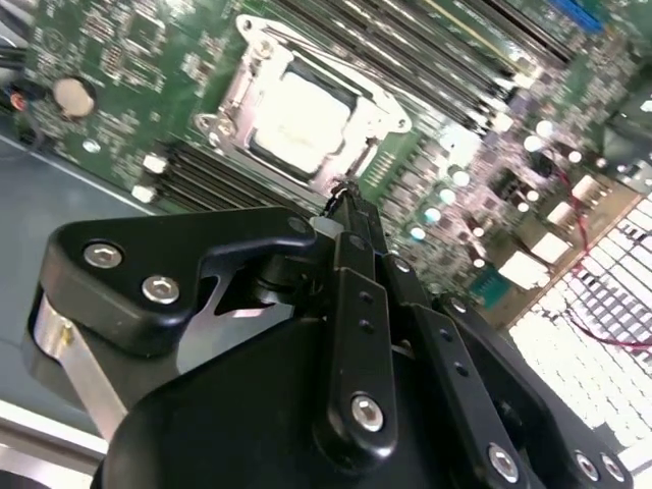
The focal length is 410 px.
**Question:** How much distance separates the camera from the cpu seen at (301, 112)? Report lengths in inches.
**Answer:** 8.4 inches.

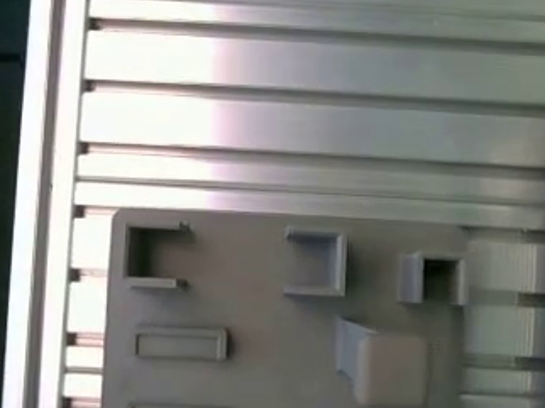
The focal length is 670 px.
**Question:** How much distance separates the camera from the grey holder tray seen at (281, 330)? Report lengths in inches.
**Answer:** 15.9 inches.

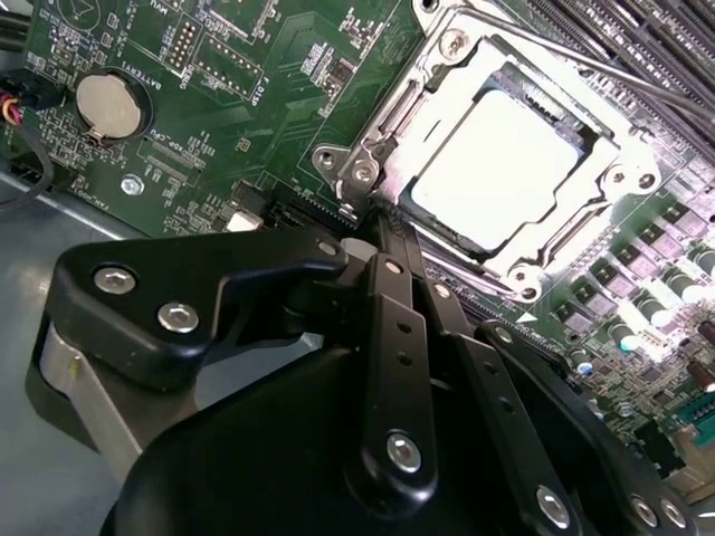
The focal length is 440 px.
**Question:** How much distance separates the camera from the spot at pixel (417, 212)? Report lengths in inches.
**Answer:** 6.1 inches.

